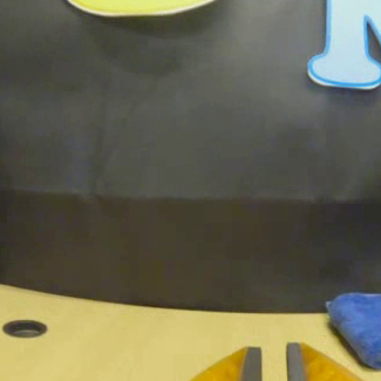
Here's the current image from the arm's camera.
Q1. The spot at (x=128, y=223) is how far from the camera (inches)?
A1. 21.4 inches

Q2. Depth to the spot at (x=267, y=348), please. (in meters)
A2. 0.404 meters

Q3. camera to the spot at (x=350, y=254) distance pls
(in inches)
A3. 20.4 inches

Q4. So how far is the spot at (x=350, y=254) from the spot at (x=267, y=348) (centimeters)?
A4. 21.8 centimeters

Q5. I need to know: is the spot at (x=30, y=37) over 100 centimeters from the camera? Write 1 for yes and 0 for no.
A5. 0

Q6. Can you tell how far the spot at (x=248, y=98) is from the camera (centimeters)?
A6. 53.2 centimeters

